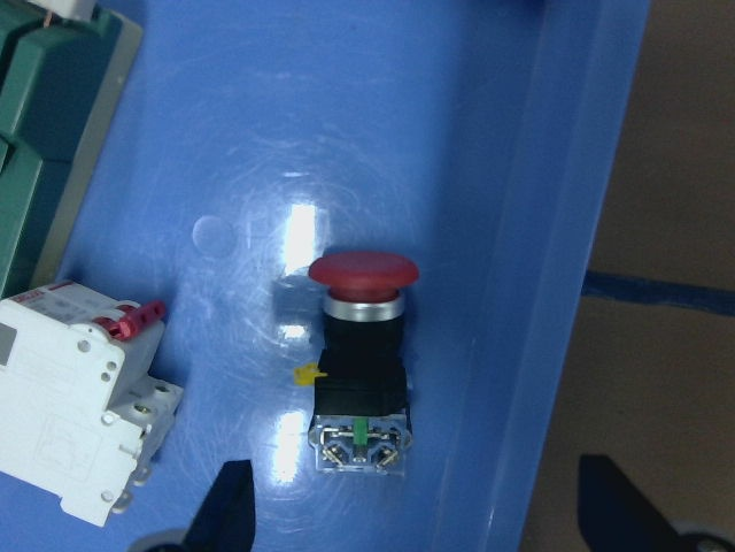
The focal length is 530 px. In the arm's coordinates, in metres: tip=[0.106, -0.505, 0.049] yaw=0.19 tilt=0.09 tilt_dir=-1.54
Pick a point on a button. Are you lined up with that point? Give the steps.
Button: pixel (362, 358)
Going straight down, the gripper lands at: (408, 443)
Error right in the picture ≈ -0.016 m
Error up in the picture ≈ 0.029 m
Picture right, in the arm's axes = (cos(yaw), sin(yaw)) = (cos(0.19), sin(0.19)) = (0.982, 0.189)
Picture up, in the arm's axes = (-sin(yaw), cos(yaw)) = (-0.189, 0.982)
Move = error right * picture right + error up * picture up = -0.016 * (0.982, 0.189) + 0.029 * (-0.189, 0.982) = (-0.021, 0.025) m
New position = tip + move = (0.106, -0.505) + (-0.021, 0.025) = (0.085, -0.480) m
Distance to move = sqrt((-0.021)^2 + 0.025^2) = 0.033 m
Lined up (within 0.02 m)? 0.033 >= 0.02, so no
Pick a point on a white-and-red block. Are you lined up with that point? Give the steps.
White-and-red block: pixel (80, 403)
Going straight down, the gripper lands at: (408, 443)
Error right in the picture ≈ -0.107 m
Error up in the picture ≈ 0.015 m
Picture right, in the arm's axes = (cos(yaw), sin(yaw)) = (cos(0.19), sin(0.19)) = (0.982, 0.189)
Picture up, in the arm's axes = (-sin(yaw), cos(yaw)) = (-0.189, 0.982)
Move = error right * picture right + error up * picture up = -0.107 * (0.982, 0.189) + 0.015 * (-0.189, 0.982) = (-0.108, -0.005) m
New position = tip + move = (0.106, -0.505) + (-0.108, -0.005) = (-0.002, -0.510) m
Distance to move = sqrt((-0.108)^2 + (-0.005)^2) = 0.108 m
Lined up (within 0.02 m)? 0.108 >= 0.02, so no
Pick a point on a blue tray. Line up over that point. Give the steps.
Blue tray: pixel (459, 115)
Going straight down, the gripper lands at: (408, 443)
Error right in the picture ≈ 0.019 m
Error up in the picture ≈ 0.107 m
Picture right, in the arm's axes = (cos(yaw), sin(yaw)) = (cos(0.19), sin(0.19)) = (0.982, 0.189)
Picture up, in the arm's axes = (-sin(yaw), cos(yaw)) = (-0.189, 0.982)
Move = error right * picture right + error up * picture up = 0.019 * (0.982, 0.189) + 0.107 * (-0.189, 0.982) = (-0.002, 0.109) m
New position = tip + move = (0.106, -0.505) + (-0.002, 0.109) = (0.104, -0.396) m
Distance to move = sqrt((-0.002)^2 + 0.109^2) = 0.109 m
Lined up already (within 0.02 m)? 0.109 >= 0.02, so no
